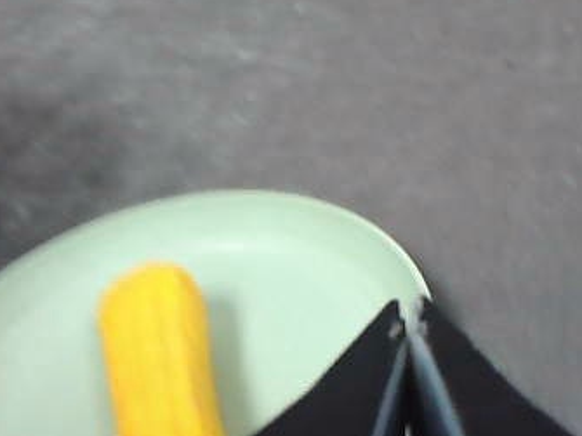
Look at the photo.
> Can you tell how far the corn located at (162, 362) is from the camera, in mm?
293 millimetres
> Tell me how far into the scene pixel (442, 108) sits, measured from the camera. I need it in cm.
47.4 centimetres
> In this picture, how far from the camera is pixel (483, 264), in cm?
35.9 centimetres
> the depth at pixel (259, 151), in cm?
46.5 centimetres
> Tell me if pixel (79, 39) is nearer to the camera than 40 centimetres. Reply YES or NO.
NO
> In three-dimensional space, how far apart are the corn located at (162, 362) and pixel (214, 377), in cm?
4.2 centimetres
